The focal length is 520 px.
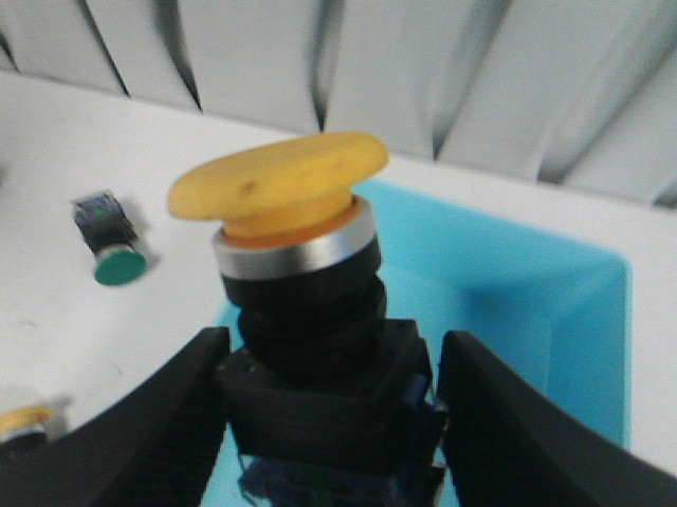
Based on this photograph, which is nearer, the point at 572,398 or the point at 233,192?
the point at 233,192

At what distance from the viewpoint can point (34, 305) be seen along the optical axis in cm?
40.4

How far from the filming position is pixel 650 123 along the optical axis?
0.415m

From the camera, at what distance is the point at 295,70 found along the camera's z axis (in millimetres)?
445

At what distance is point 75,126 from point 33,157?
0.050 metres

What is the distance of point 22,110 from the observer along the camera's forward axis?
51.2 centimetres

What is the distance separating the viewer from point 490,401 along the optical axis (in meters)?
0.085

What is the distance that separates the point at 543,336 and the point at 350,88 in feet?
0.854

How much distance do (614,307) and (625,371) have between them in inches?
1.99

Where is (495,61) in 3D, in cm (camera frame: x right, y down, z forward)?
(12.1, -13.6, 39.6)

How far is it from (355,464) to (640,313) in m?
0.435

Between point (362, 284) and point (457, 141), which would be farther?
point (457, 141)

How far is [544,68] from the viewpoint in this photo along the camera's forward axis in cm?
38.5

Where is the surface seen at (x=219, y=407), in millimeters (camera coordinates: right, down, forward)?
(-22, 32, 101)

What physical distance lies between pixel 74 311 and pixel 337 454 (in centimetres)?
37.6

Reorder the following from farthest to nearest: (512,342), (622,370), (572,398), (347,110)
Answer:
1. (347,110)
2. (512,342)
3. (572,398)
4. (622,370)

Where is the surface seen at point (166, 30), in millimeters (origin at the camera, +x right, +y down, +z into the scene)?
(-143, -180, 446)

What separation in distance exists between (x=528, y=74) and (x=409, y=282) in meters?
0.185

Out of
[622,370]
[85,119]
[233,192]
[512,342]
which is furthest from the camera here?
[85,119]

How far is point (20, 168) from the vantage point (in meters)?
0.473

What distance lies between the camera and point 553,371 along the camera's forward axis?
15.55 inches

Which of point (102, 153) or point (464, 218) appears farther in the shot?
point (102, 153)

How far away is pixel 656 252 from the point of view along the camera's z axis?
1.564 feet
